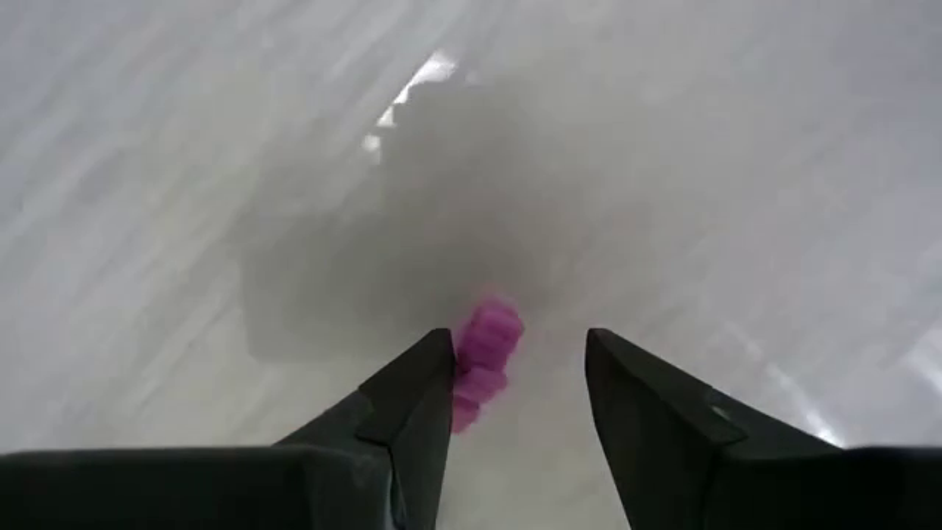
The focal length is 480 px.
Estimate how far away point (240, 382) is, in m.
0.12
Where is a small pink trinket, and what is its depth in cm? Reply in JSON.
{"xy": [484, 354], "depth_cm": 10.8}
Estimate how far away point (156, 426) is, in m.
0.12
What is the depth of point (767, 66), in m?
0.12
